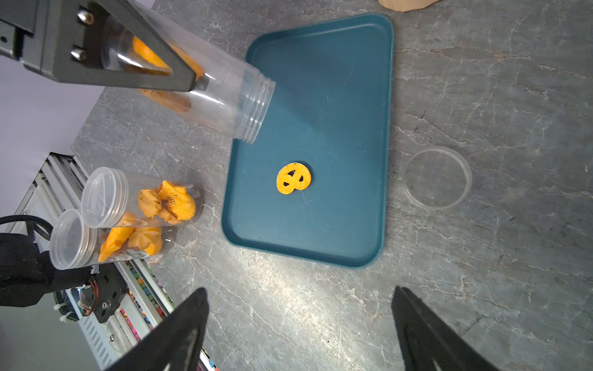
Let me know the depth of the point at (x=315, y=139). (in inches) Close to 11.4 inches.
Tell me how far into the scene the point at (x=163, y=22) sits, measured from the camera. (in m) Around 0.156 meters.
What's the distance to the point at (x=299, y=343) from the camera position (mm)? Roughly 263 millimeters.
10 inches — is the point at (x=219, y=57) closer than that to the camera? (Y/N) Y.
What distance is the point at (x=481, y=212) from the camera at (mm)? The camera is 219 millimeters from the point at (x=481, y=212).
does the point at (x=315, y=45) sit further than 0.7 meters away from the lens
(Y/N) N.
